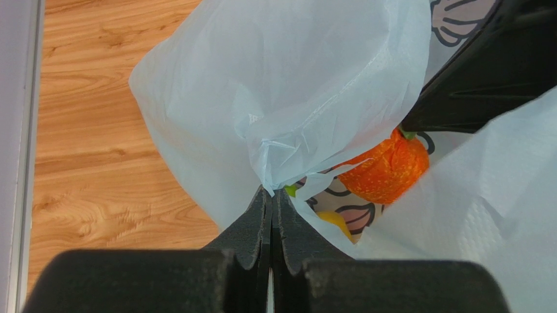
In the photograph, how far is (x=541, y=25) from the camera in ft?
0.457

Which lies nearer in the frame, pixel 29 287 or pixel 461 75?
pixel 461 75

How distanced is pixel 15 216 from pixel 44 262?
0.366 ft

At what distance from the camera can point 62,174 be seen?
1.292 feet

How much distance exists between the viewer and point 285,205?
0.383 feet

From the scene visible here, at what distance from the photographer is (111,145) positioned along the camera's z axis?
0.403 metres

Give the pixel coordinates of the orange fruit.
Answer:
[386, 167]

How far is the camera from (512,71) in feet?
0.523

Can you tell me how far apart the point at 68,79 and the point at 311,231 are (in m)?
0.472

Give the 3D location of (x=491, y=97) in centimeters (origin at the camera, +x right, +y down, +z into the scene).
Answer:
(11.7, -3.2, 17.3)

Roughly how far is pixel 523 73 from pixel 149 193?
0.371m

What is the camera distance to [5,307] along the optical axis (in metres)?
0.386

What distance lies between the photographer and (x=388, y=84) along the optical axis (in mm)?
141

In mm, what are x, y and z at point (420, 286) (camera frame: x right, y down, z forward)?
(14, 13, 32)

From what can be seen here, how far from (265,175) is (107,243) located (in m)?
0.325

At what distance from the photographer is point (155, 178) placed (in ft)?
1.279

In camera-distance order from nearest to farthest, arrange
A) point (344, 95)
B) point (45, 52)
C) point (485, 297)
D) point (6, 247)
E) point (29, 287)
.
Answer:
1. point (485, 297)
2. point (344, 95)
3. point (29, 287)
4. point (6, 247)
5. point (45, 52)

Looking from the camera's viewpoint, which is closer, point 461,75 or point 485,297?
point 485,297
